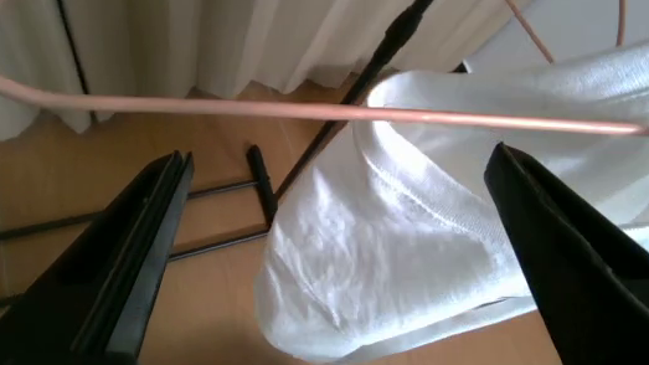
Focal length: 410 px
Operator: how far pixel [248, 237] from pixel [17, 281]
a: 281 millimeters
b: 1201 millimeters
c: 581 millimeters
d: 136 millimeters
Robot: c: 581 millimeters
Operator: is pixel [258, 241] nearer to camera compared to pixel [80, 217]
a: No
b: Yes
Robot: a: No
Operator: Pixel [294, 27] further away than pixel [335, 66]?
a: Yes
b: No
Robot: b: No
Operator: Is pixel [248, 237] less than 560 millimeters away from where the picture was taken?
a: No
b: Yes
Robot: a: No
